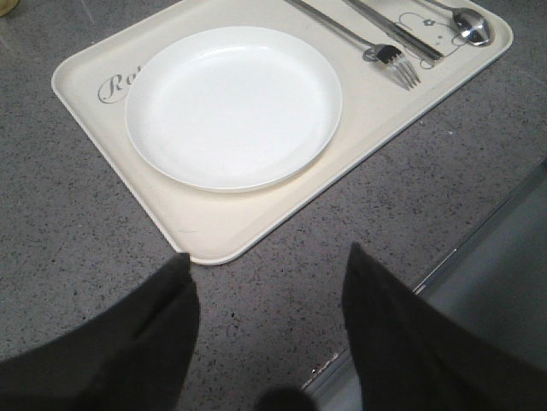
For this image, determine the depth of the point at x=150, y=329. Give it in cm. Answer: 8.2
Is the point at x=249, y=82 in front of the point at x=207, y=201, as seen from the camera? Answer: Nope.
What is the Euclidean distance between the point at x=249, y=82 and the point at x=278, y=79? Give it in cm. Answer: 2.7
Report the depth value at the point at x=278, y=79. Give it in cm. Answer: 39.0
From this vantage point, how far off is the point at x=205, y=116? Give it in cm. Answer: 36.9
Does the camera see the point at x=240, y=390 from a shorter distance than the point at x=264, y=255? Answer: Yep.
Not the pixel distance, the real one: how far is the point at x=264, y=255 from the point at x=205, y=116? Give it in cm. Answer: 14.1
